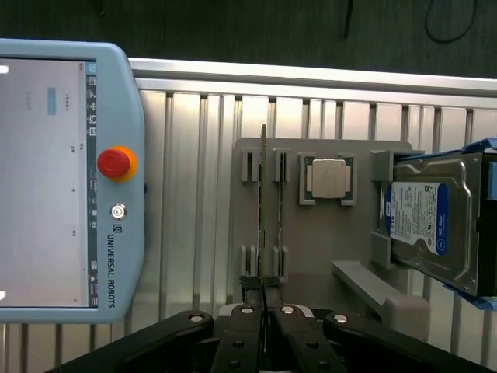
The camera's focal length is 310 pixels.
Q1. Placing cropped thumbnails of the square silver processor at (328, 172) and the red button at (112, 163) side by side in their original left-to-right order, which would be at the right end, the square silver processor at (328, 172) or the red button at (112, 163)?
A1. The square silver processor

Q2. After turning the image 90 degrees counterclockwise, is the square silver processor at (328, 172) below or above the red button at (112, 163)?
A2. Above

